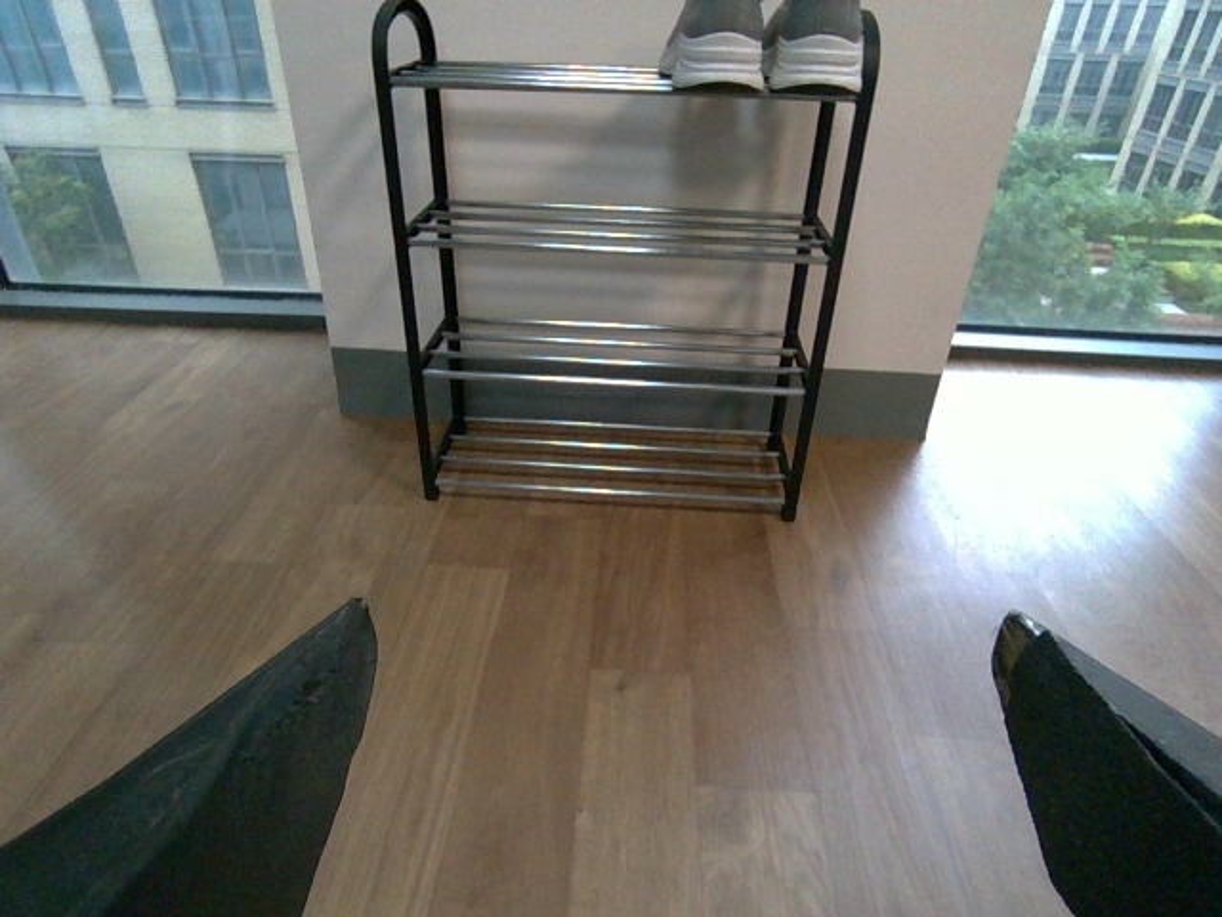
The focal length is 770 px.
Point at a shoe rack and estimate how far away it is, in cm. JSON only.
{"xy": [510, 457], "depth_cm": 111.5}
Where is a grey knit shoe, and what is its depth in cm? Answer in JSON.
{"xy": [715, 46], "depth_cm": 69.2}
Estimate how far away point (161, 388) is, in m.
1.330
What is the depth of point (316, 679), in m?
0.084
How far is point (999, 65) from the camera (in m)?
0.903
